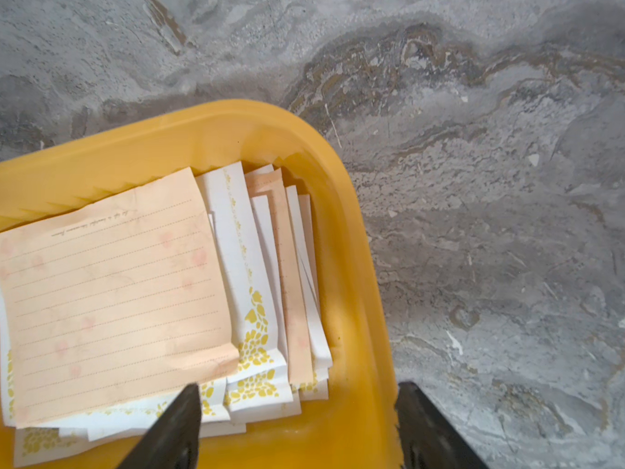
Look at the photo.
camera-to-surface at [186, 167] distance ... 16.0 cm.
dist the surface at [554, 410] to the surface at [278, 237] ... 16.0 cm.
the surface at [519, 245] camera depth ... 16.4 cm.
